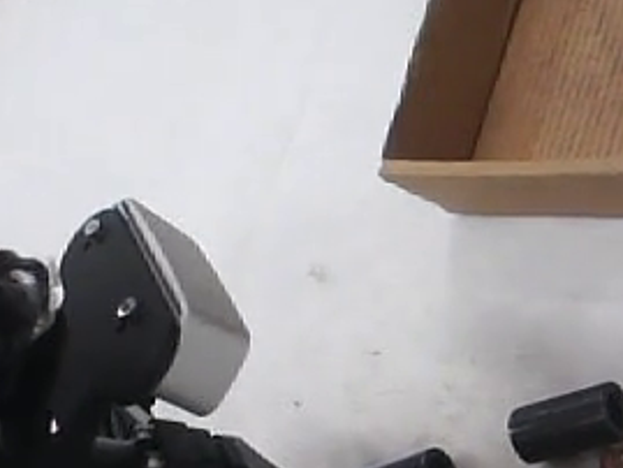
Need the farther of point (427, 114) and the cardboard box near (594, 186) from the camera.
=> point (427, 114)
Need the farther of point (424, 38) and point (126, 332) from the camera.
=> point (424, 38)
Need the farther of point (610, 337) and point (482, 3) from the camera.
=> point (482, 3)
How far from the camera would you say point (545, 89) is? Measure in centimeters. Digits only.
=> 40.6
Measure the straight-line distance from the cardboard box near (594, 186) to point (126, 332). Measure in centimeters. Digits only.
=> 14.8
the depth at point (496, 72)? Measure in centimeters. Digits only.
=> 42.7
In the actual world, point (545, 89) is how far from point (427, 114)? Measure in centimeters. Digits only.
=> 4.4
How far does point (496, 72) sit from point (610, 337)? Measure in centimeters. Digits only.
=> 12.6
